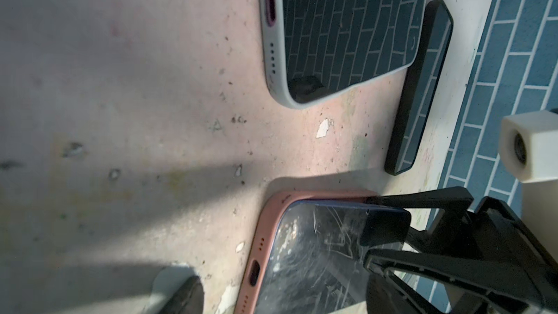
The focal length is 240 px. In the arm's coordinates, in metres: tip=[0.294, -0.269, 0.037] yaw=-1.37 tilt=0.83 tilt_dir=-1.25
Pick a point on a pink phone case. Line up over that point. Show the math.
Pink phone case: pixel (281, 199)
Spot straight below the gripper: (239, 250)
Gap right in the picture: about 0.022 m
Gap up in the picture: about 0.018 m
Picture right, in the arm's axes = (cos(yaw), sin(yaw)) = (cos(-1.37), sin(-1.37)) = (0.199, -0.980)
Picture up, in the arm's axes = (-sin(yaw), cos(yaw)) = (0.980, 0.199)
Move = gap right * picture right + gap up * picture up = 0.022 * (0.199, -0.980) + 0.018 * (0.980, 0.199) = (0.022, -0.018) m
New position = tip + move = (0.294, -0.269) + (0.022, -0.018) = (0.316, -0.287) m
Distance to move = sqrt(0.022^2 + (-0.018)^2) = 0.028 m
Lined up before moving (within 0.02 m)? 0.028 >= 0.02, so no
